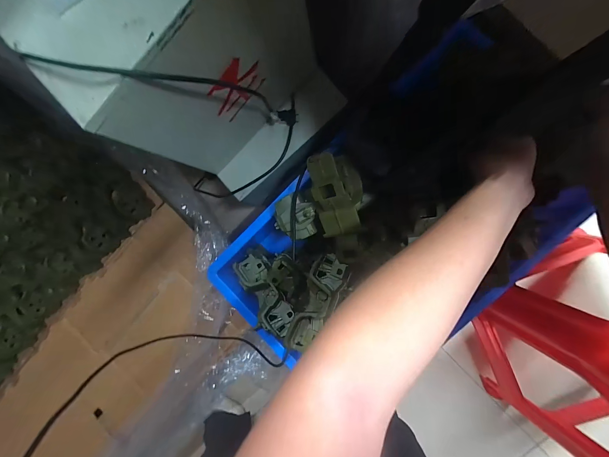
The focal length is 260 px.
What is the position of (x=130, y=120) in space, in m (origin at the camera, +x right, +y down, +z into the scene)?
(-0.199, -0.124, 0.302)

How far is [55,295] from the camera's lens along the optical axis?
0.716m

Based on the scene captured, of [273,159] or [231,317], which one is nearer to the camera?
[273,159]

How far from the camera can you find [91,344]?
76.9 cm

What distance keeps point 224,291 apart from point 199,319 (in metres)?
0.253

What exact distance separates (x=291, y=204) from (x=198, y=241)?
292 millimetres

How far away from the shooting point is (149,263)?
72.8 cm

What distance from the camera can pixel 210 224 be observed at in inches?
25.68

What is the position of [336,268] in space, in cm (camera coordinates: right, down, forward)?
(5.4, 6.6, 44.1)

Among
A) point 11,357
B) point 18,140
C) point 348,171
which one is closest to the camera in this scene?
point 348,171

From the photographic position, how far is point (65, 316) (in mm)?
758

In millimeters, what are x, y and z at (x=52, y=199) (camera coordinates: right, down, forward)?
(-649, -74, 682)

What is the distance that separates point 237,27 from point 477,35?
0.354 meters

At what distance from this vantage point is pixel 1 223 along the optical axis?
0.686 meters

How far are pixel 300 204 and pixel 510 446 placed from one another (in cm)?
95.2

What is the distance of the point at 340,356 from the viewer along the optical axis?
0.164 meters

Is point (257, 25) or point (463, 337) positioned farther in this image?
point (463, 337)

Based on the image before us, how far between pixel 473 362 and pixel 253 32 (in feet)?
3.214

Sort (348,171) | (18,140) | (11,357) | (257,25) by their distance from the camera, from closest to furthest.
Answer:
(348,171) < (257,25) < (18,140) < (11,357)

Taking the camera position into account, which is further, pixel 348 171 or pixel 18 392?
pixel 18 392

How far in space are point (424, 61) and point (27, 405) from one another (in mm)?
1342

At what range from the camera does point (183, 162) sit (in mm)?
438

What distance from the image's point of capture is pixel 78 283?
2.423 feet
